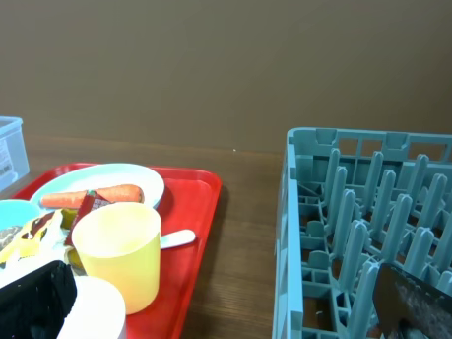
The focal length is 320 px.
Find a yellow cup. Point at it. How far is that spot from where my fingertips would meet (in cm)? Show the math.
Where the fingertips would meet: pixel (220, 278), depth ≈ 9.5 cm
Yellow cup: pixel (116, 236), depth ≈ 31.5 cm
Ahead = object depth - fingertip depth = 31.5 - 9.5 = 22.0 cm
Right of the fingertips ≈ -10.3 cm
Down from the fingertips ≈ 3.9 cm
Straight-line distance = sqrt(ahead^2 + right^2 + down^2) = sqrt(22.0^2 + (-10.3)^2 + 3.9^2) = 24.6 cm
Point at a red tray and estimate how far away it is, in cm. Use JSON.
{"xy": [186, 209], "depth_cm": 45.3}
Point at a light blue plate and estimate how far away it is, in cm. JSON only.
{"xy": [102, 175], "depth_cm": 52.6}
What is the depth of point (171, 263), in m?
0.36
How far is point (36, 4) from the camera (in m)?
0.60
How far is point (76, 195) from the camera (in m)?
0.44
